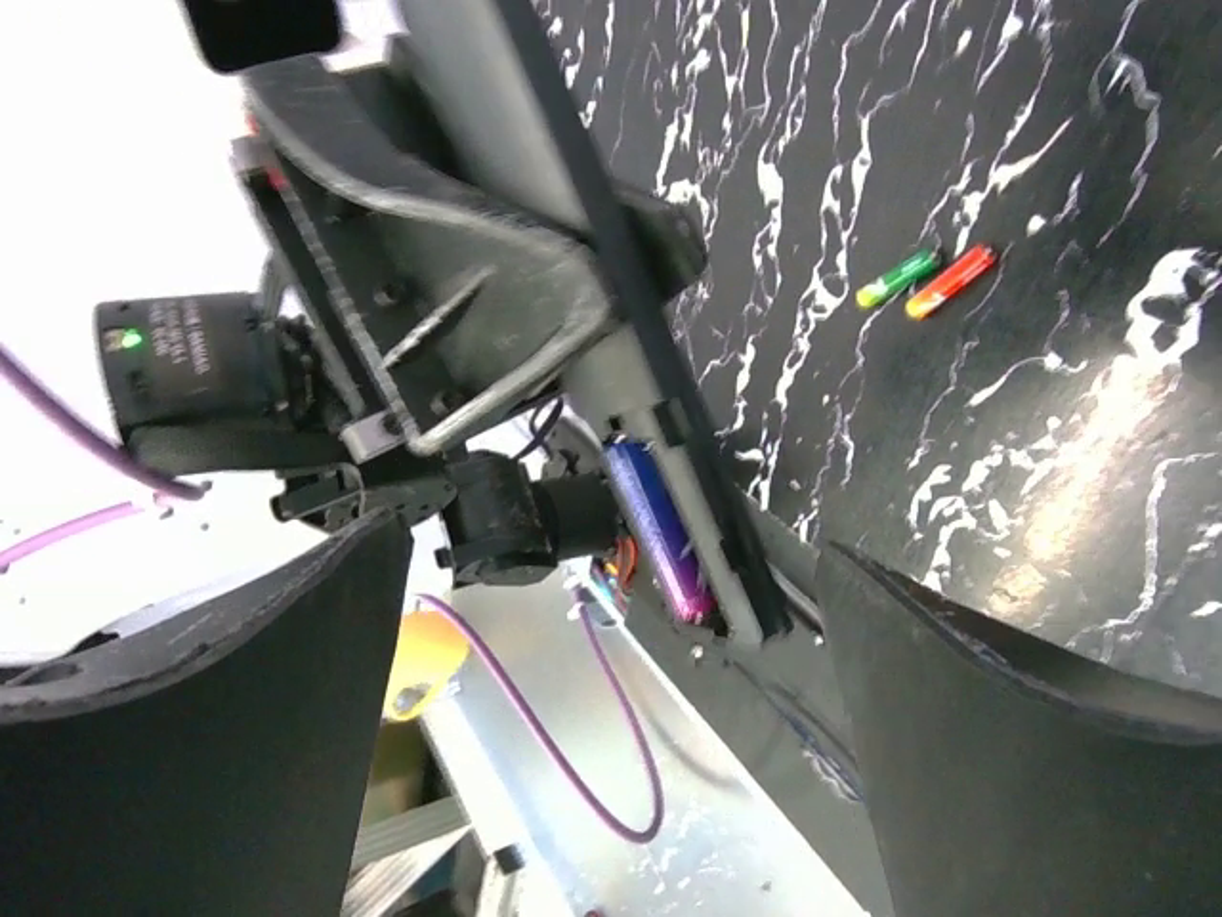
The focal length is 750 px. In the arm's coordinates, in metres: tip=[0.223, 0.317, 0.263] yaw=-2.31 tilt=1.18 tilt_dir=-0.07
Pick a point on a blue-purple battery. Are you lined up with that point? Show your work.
Blue-purple battery: pixel (634, 472)
Going straight down, the gripper lands at: (674, 555)
Gap right in the picture: about -0.003 m
Gap up in the picture: about 0.018 m
Picture right, in the arm's axes = (cos(yaw), sin(yaw)) = (cos(-2.31), sin(-2.31)) = (-0.674, -0.739)
Picture up, in the arm's axes = (-sin(yaw), cos(yaw)) = (0.739, -0.674)
Move = gap right * picture right + gap up * picture up = -0.003 * (-0.674, -0.739) + 0.018 * (0.739, -0.674) = (0.015, -0.010) m
New position = tip + move = (0.223, 0.317) + (0.015, -0.010) = (0.238, 0.307) m
Length of the move = sqrt(0.015^2 + (-0.010)^2) = 0.018 m
Lined up (within 0.02 m)? 0.018 < 0.02, so yes
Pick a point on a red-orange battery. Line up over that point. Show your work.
Red-orange battery: pixel (978, 258)
Going straight down, the gripper lands at: (674, 555)
Gap right in the picture: about -0.061 m (as if seen from straight overhead; perspective puts the point's pixel right of the landing spot)
Gap up in the picture: about 0.098 m
Picture right, in the arm's axes = (cos(yaw), sin(yaw)) = (cos(-2.31), sin(-2.31)) = (-0.674, -0.739)
Picture up, in the arm's axes = (-sin(yaw), cos(yaw)) = (0.739, -0.674)
Move = gap right * picture right + gap up * picture up = -0.061 * (-0.674, -0.739) + 0.098 * (0.739, -0.674) = (0.114, -0.021) m
New position = tip + move = (0.223, 0.317) + (0.114, -0.021) = (0.337, 0.296) m
Length of the move = sqrt(0.114^2 + (-0.021)^2) = 0.116 m
Lined up before the move (within 0.02 m)? 0.116 >= 0.02, so no
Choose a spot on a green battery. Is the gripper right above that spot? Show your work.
Green battery: pixel (913, 268)
Going straight down, the gripper lands at: (674, 555)
Gap right in the picture: about -0.092 m (as if seen from straight overhead; perspective puts the point's pixel right of the landing spot)
Gap up in the picture: about 0.099 m
Picture right, in the arm's axes = (cos(yaw), sin(yaw)) = (cos(-2.31), sin(-2.31)) = (-0.674, -0.739)
Picture up, in the arm's axes = (-sin(yaw), cos(yaw)) = (0.739, -0.674)
Move = gap right * picture right + gap up * picture up = -0.092 * (-0.674, -0.739) + 0.099 * (0.739, -0.674) = (0.135, 0.001) m
New position = tip + move = (0.223, 0.317) + (0.135, 0.001) = (0.358, 0.318) m
Length of the move = sqrt(0.135^2 + 0.001^2) = 0.135 m
Lined up (within 0.02 m)? 0.135 >= 0.02, so no
